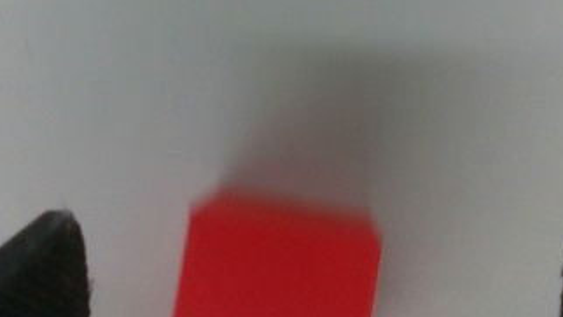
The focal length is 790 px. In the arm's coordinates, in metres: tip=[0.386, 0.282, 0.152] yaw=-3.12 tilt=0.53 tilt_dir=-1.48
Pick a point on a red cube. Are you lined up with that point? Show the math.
Red cube: pixel (282, 258)
Going straight down, the gripper lands at: (314, 247)
Gap right in the picture ≈ -0.009 m
Gap up in the picture ≈ -0.003 m
Picture right, in the arm's axes = (cos(yaw), sin(yaw)) = (cos(-3.12), sin(-3.12)) = (-1.000, -0.022)
Picture up, in the arm's axes = (-sin(yaw), cos(yaw)) = (0.022, -1.000)
Move = gap right * picture right + gap up * picture up = -0.009 * (-1.000, -0.022) + (-0.003) * (0.022, -1.000) = (0.009, 0.003) m
New position = tip + move = (0.386, 0.282) + (0.009, 0.003) = (0.395, 0.285) m
Distance to move = sqrt(0.009^2 + 0.003^2) = 0.009 m
Lined up (within 0.02 m)? 0.009 < 0.02, so yes
